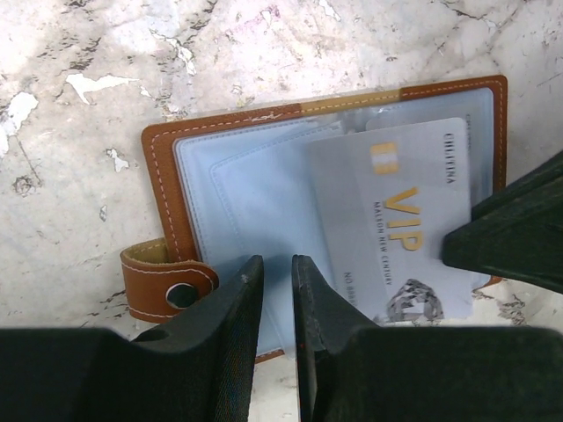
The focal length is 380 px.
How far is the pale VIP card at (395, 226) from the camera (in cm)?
14.2
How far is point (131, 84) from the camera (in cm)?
12.8
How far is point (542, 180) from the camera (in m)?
0.127
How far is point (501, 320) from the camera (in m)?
0.213
